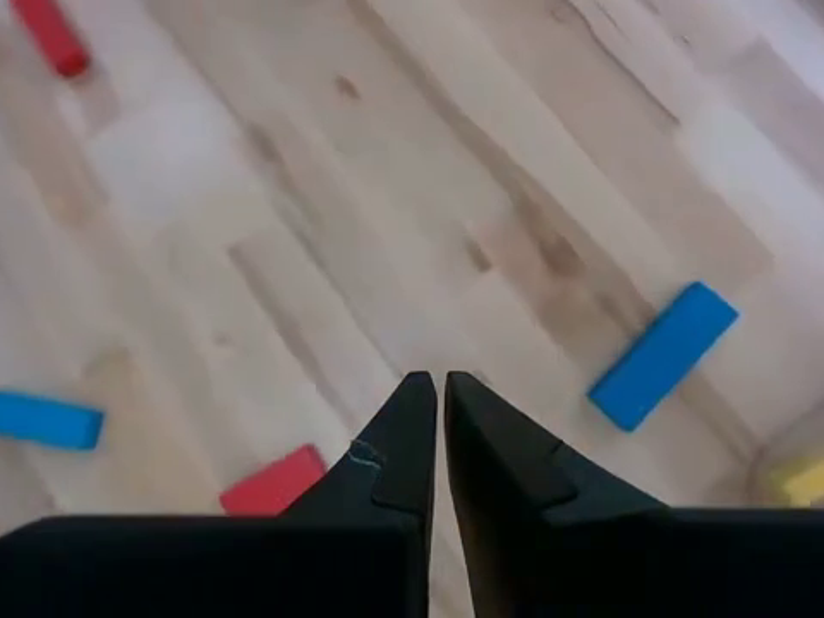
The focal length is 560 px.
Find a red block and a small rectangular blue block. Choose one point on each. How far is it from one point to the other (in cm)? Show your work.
Red block: pixel (270, 490), depth: about 32.1 cm
Small rectangular blue block: pixel (660, 359), depth: about 30.7 cm
Gap in the image plane: about 23.2 cm
Depth gap = 32.1 - 30.7 = 1.4 cm
Distance = sqrt(gap in the image plane^2 + depth gap^2) = sqrt(23.2^2 + 1.4^2) = 23.2 cm
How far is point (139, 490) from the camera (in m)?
0.344
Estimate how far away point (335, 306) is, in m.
0.348
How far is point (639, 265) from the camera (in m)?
0.331
